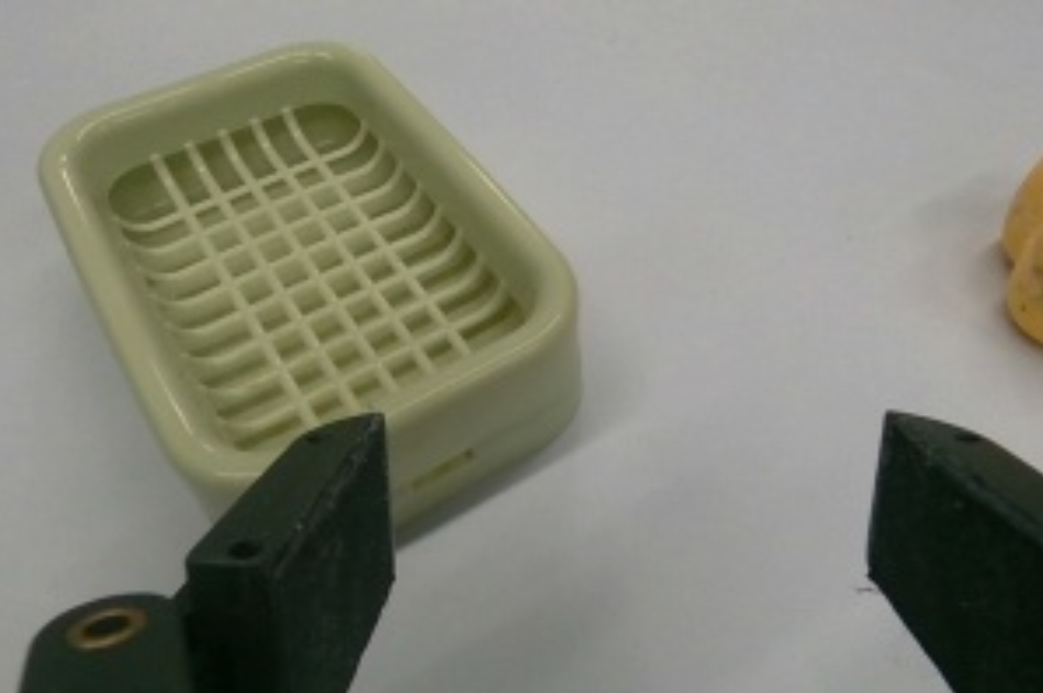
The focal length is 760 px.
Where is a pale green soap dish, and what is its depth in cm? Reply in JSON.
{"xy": [309, 264], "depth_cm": 17.4}
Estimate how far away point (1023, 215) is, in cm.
18.8
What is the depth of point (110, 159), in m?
0.180
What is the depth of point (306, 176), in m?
0.195
